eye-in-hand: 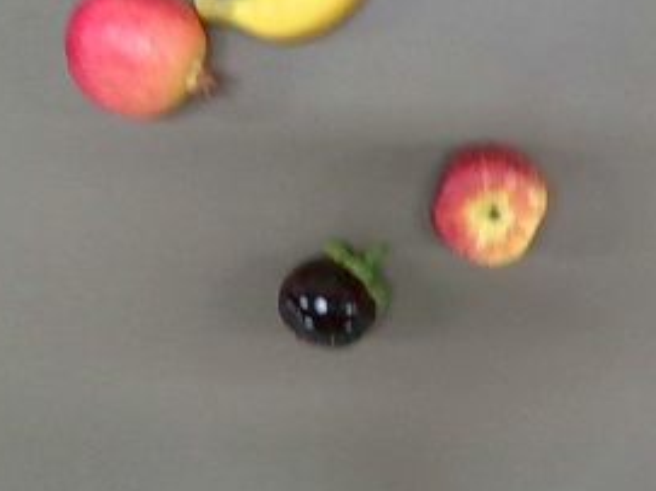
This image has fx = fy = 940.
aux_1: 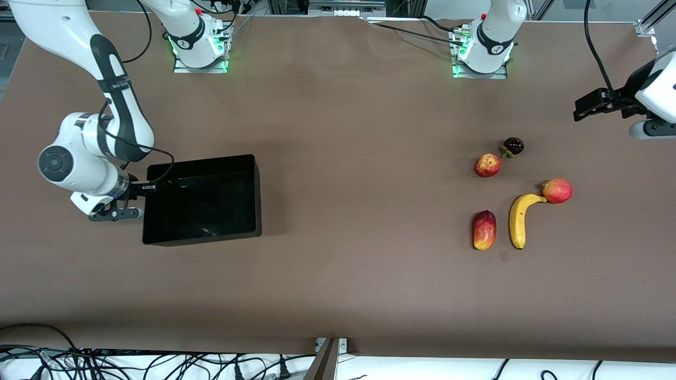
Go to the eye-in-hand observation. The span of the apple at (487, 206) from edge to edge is 6.4 centimetres.
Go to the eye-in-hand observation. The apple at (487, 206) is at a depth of 53.0 centimetres.
